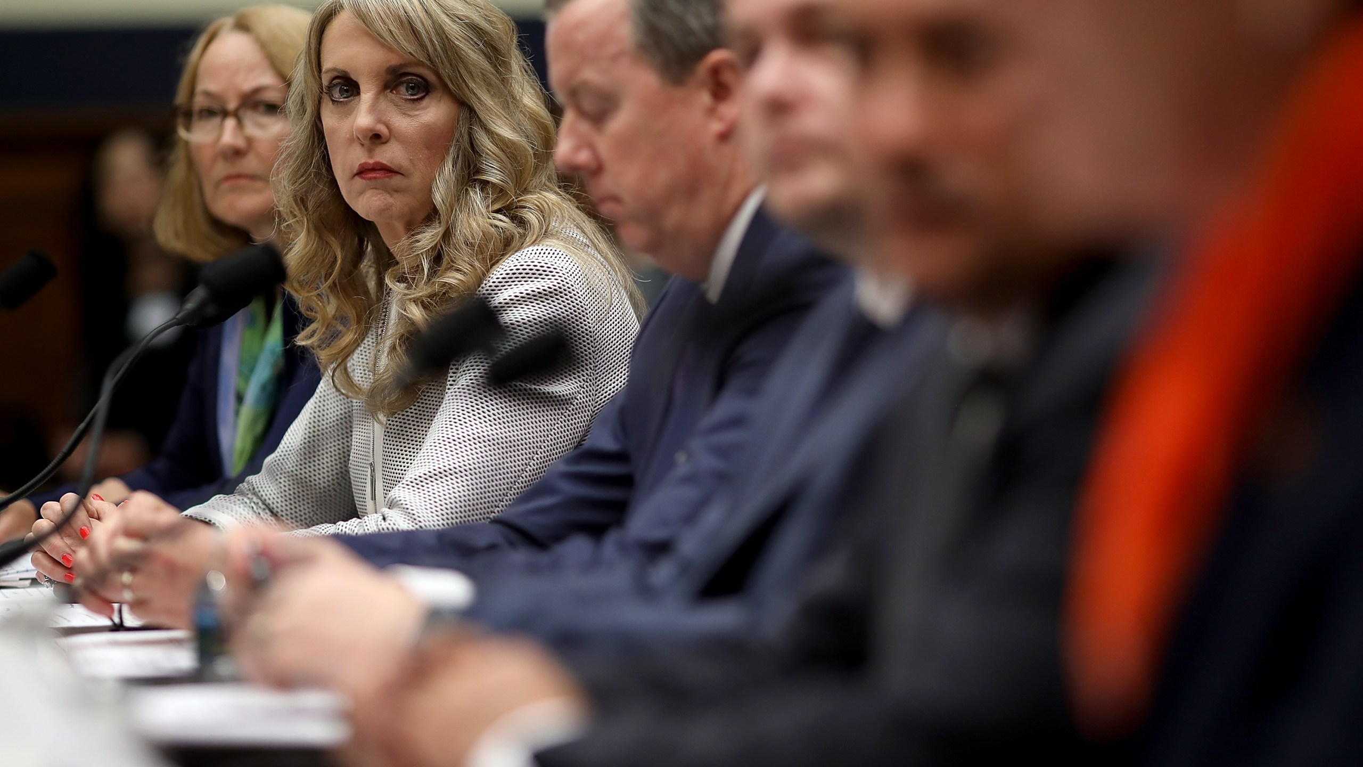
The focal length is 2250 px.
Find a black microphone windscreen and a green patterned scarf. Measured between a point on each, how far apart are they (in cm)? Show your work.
Black microphone windscreen: at (232, 284), depth ≈ 167.7 cm
Green patterned scarf: at (258, 378), depth ≈ 238.6 cm
Difference across the image ≈ 13.3 cm
Depth difference = 238.6 - 167.7 = 70.9 cm
Total distance = √(difference across the image² + depth difference²) = √(13.3² + 70.9²) = 72.1 cm
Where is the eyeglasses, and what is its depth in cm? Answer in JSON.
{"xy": [244, 115], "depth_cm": 251.4}
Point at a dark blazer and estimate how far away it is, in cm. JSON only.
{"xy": [646, 427], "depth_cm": 169.0}
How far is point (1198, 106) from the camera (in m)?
0.99
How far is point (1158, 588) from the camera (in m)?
0.97
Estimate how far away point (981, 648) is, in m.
1.02
